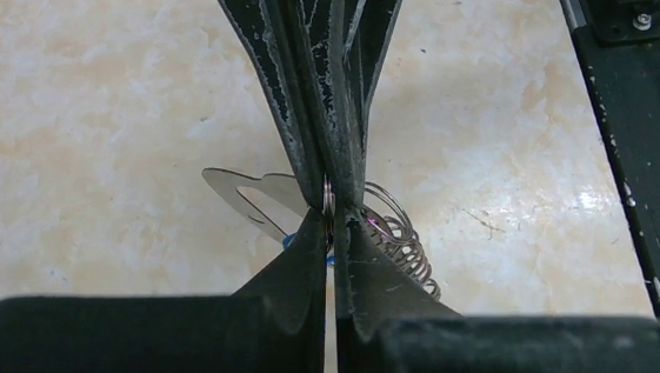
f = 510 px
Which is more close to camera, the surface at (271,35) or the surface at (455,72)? The surface at (271,35).
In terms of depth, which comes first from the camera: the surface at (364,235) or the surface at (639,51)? The surface at (364,235).
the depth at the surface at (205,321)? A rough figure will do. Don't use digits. Three centimetres.
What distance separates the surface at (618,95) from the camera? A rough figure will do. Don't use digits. Thirty-eight centimetres.
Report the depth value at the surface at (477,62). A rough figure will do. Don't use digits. Forty centimetres.
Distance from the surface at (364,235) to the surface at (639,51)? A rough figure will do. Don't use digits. Thirty-eight centimetres.
